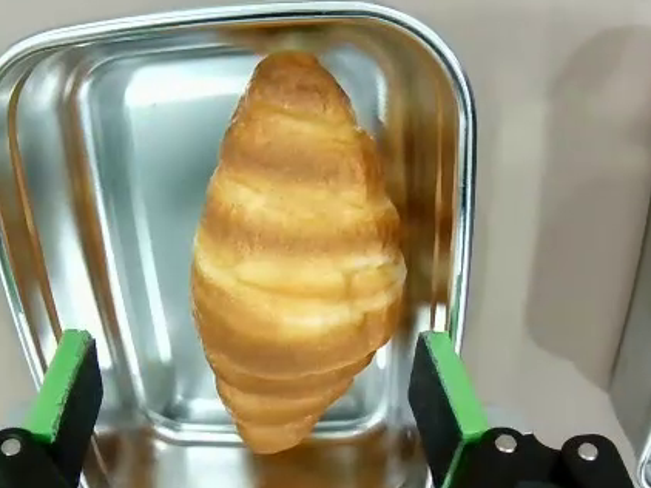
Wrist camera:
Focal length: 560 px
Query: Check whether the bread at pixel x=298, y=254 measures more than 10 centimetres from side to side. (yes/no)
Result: No.
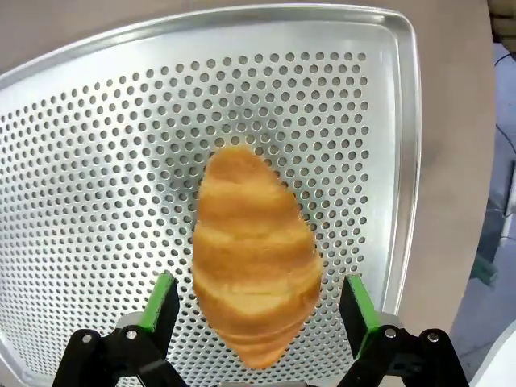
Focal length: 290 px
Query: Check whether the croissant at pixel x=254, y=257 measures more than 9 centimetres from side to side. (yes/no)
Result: No.
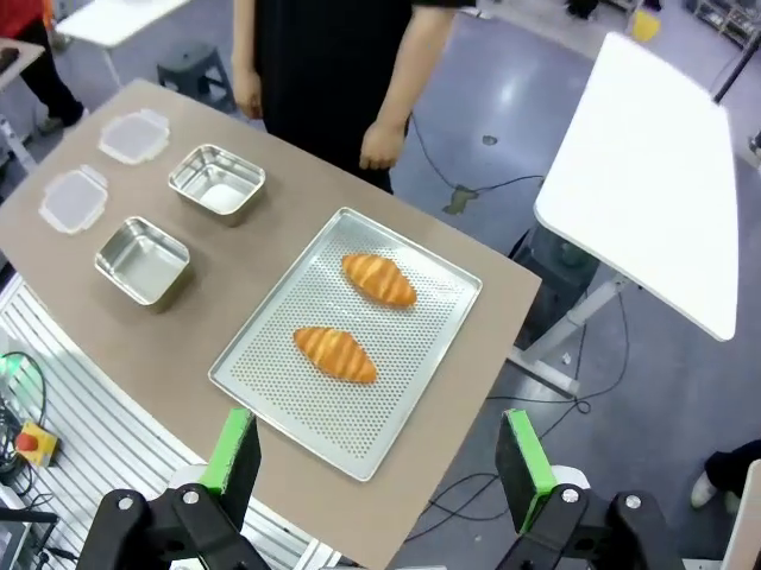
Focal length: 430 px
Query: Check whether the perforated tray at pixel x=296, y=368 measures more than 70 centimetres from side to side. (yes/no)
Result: No.
